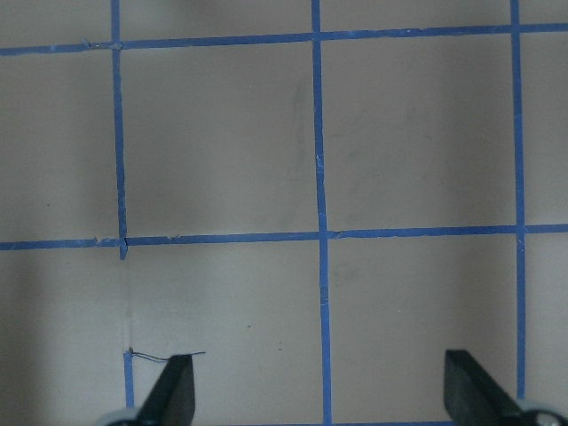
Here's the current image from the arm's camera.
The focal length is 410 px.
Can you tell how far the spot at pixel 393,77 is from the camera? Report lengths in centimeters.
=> 49.4 cm
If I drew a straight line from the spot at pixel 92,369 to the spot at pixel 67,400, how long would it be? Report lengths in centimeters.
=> 5.4 cm
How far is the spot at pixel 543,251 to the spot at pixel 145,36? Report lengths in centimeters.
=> 54.8 cm
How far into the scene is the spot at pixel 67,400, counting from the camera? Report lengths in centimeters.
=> 52.1 cm
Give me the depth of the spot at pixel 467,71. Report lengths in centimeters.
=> 49.2 cm
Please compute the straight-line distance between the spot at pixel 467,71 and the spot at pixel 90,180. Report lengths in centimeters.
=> 47.5 cm
